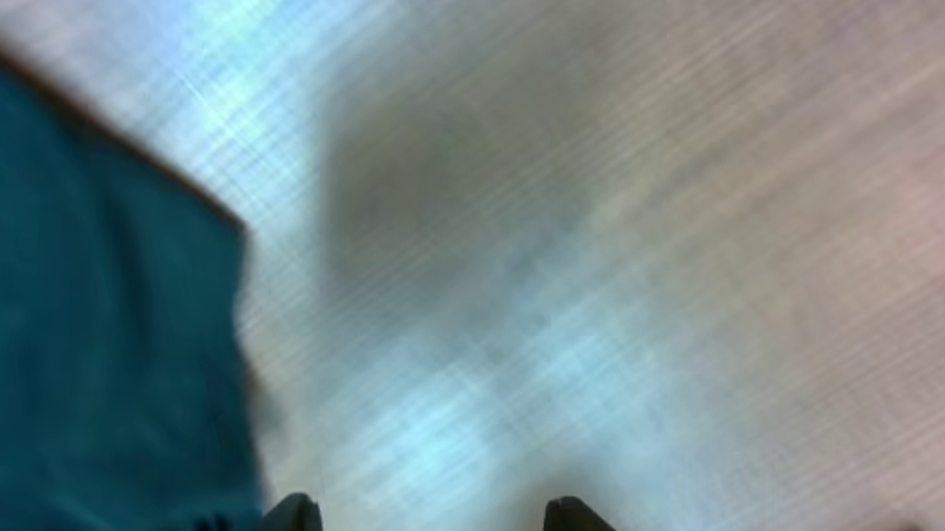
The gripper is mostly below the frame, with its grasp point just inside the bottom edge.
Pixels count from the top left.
**From the tips of the fingers, how far is it to the dark fabric at pixel (x=56, y=441), in mm?**
It measures 155 millimeters.

